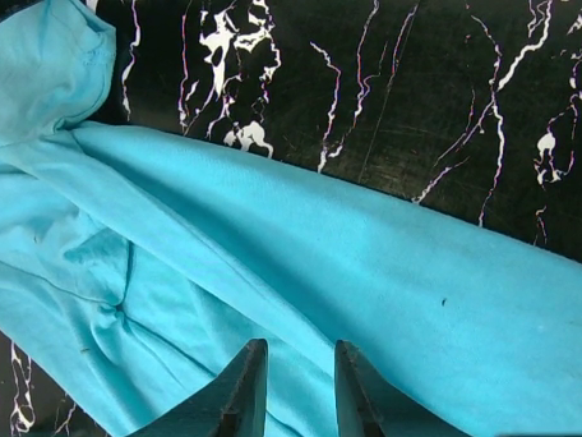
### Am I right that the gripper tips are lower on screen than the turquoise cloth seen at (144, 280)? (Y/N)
Y

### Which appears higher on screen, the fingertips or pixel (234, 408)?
the fingertips

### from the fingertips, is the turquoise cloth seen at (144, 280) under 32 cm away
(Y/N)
Y

